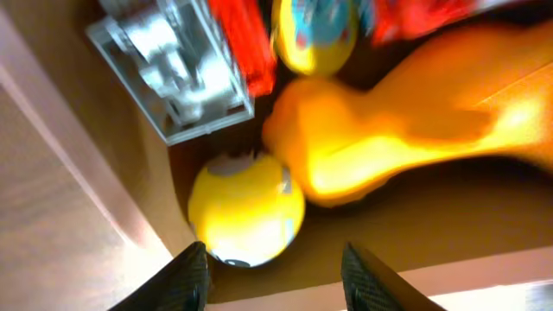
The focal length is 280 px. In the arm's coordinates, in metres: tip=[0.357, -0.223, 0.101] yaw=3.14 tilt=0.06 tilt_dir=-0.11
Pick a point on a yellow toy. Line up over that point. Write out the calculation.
Yellow toy: at (246, 204)
Going straight down, the gripper lands at: (280, 194)
Gap right in the picture ≈ -0.015 m
Gap up in the picture ≈ -0.004 m
Picture right, in the arm's axes = (cos(yaw), sin(yaw)) = (cos(3.14), sin(3.14)) = (-1.000, 0.002)
Picture up, in the arm's axes = (-sin(yaw), cos(yaw)) = (-0.002, -1.000)
Move = gap right × picture right + gap up × picture up = -0.015 × (-1.000, 0.002) + (-0.004) × (-0.002, -1.000) = (0.015, 0.004) m
New position = tip + move = (0.357, -0.223) + (0.015, 0.004) = (0.372, -0.219) m
Length of the move = √(0.015² + 0.004²) = 0.016 m
Lined up before moving (within 0.02 m)? 0.016 < 0.02, so yes
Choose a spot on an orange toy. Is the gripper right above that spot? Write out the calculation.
Orange toy: at (460, 104)
Going straight down, the gripper lands at: (280, 194)
Gap right in the picture ≈ 0.073 m
Gap up in the picture ≈ 0.042 m
Picture right, in the arm's axes = (cos(yaw), sin(yaw)) = (cos(3.14), sin(3.14)) = (-1.000, 0.002)
Picture up, in the arm's axes = (-sin(yaw), cos(yaw)) = (-0.002, -1.000)
Move = gap right × picture right + gap up × picture up = 0.073 × (-1.000, 0.002) + 0.042 × (-0.002, -1.000) = (-0.073, -0.042) m
New position = tip + move = (0.357, -0.223) + (-0.073, -0.042) = (0.284, -0.265) m
Length of the move = √((-0.073)² + (-0.042)²) = 0.084 m
Lined up (within 0.02 m)? 0.084 ≥ 0.02, so no
